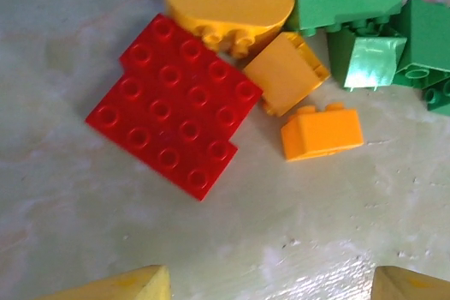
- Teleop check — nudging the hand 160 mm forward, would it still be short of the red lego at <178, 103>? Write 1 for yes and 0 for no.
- 0
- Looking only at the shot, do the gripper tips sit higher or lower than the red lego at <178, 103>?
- Lower
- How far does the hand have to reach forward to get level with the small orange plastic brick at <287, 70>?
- 9.9 cm
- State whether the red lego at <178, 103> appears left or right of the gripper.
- Left
